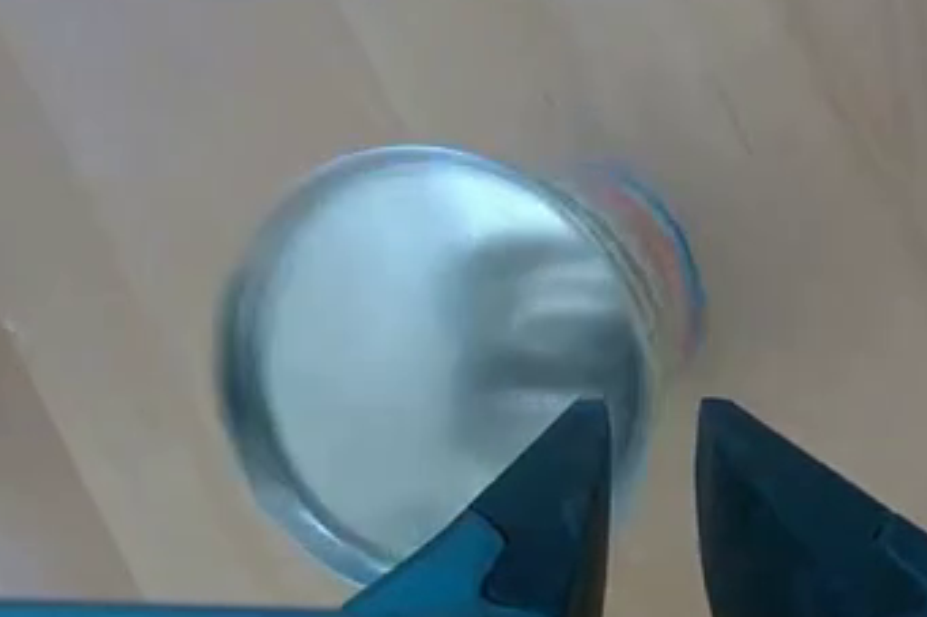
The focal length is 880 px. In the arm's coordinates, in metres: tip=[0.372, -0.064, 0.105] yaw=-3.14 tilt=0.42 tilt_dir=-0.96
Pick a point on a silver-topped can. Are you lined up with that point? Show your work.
Silver-topped can: pixel (428, 368)
Going straight down, the gripper lands at: (720, 357)
Gap right in the picture ≈ -0.038 m
Gap up in the picture ≈ 0.005 m
Picture right, in the arm's axes = (cos(yaw), sin(yaw)) = (cos(-3.14), sin(-3.14)) = (-1.000, -0.002)
Picture up, in the arm's axes = (-sin(yaw), cos(yaw)) = (0.002, -1.000)
Move = gap right × picture right + gap up × picture up = -0.038 × (-1.000, -0.002) + 0.005 × (0.002, -1.000) = (0.038, -0.005) m
New position = tip + move = (0.372, -0.064) + (0.038, -0.005) = (0.410, -0.069) m
Distance to move = √(0.038² + (-0.005)²) = 0.038 m
Lined up (within 0.02 m)? 0.038 ≥ 0.02, so no
